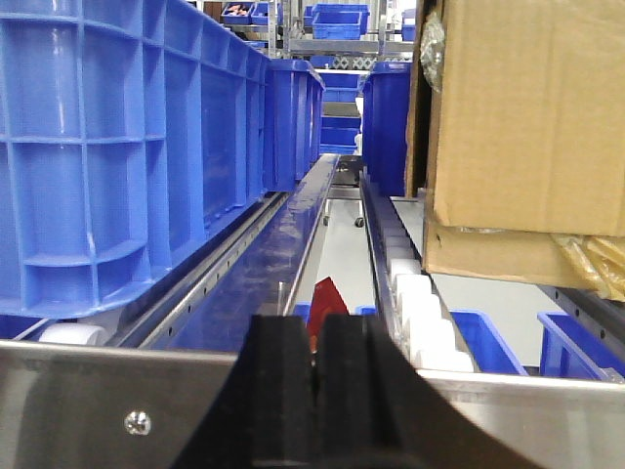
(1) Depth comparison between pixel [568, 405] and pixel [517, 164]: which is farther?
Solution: pixel [517, 164]
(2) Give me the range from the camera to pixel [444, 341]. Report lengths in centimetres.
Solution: about 24.6 centimeters
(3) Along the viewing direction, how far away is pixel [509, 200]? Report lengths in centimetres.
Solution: about 29.7 centimeters
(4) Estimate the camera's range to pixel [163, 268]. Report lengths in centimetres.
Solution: about 28.2 centimeters
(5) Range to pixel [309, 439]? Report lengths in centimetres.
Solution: about 7.0 centimeters
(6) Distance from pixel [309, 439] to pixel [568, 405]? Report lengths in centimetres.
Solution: about 15.4 centimeters
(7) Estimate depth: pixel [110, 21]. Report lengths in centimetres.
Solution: about 21.5 centimeters
